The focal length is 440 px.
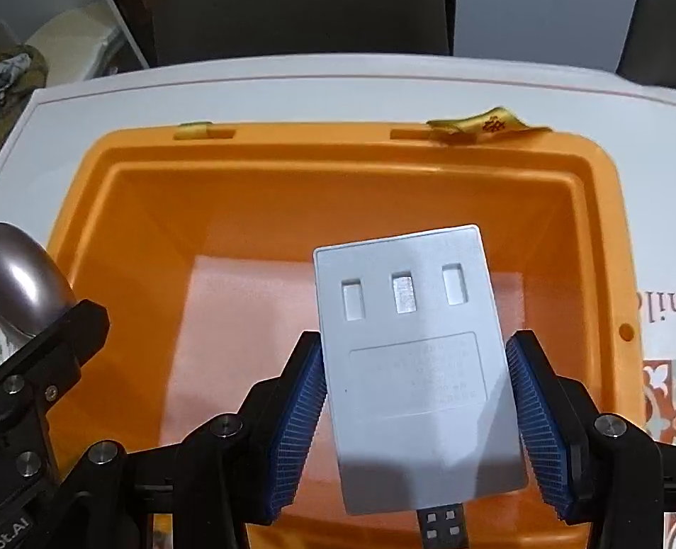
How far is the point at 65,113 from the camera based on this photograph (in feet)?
1.62

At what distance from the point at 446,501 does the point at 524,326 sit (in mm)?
203

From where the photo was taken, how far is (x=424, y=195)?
0.710 ft

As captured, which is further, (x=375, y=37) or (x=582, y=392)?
(x=375, y=37)

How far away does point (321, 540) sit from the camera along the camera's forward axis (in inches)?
5.36

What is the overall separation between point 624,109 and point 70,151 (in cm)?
63.0

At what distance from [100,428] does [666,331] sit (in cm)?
39.9

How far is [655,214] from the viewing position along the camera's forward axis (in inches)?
11.63

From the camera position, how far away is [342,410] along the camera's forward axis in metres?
0.11

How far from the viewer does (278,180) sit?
22.5 cm

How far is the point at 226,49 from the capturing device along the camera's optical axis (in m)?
0.49

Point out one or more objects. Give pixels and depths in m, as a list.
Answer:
- black USB plug (443, 528): 0.096 m

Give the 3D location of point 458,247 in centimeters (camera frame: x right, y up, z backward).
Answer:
(3.3, 0.7, -11.6)

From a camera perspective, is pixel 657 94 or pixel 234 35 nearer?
pixel 657 94

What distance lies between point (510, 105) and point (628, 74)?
151 millimetres

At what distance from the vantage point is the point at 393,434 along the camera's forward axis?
0.341 ft

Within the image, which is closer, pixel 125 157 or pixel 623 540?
pixel 623 540

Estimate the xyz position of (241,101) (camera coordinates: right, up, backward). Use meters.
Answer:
(-0.106, 0.175, -0.423)
